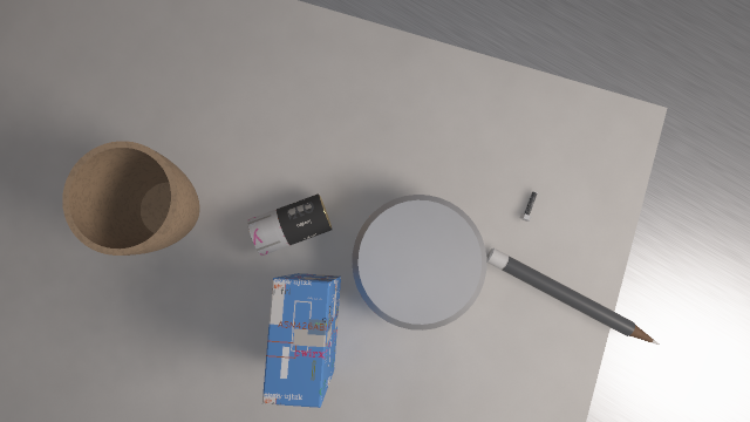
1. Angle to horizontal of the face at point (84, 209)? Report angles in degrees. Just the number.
87
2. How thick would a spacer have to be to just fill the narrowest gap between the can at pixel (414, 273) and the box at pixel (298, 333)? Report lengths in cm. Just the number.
0.9
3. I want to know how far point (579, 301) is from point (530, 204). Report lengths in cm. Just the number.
7.2
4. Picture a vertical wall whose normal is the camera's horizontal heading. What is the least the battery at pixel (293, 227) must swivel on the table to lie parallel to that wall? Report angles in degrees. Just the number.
20
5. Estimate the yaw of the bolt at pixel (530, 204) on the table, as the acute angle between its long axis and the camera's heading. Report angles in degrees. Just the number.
22
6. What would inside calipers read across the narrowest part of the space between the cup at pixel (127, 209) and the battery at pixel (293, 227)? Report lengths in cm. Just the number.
3.2
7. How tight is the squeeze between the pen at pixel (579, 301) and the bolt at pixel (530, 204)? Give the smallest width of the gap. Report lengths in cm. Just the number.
2.7
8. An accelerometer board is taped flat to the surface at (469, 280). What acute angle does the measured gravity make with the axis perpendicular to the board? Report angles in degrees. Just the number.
0
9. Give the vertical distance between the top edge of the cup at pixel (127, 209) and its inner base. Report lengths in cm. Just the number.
6.9
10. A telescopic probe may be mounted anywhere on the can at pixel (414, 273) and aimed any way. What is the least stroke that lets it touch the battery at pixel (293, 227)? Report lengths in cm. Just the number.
1.8
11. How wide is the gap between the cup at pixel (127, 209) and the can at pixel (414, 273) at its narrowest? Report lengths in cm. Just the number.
10.2
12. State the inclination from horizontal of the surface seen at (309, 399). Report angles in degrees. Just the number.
1
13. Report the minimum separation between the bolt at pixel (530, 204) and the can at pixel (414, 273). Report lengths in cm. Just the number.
3.5
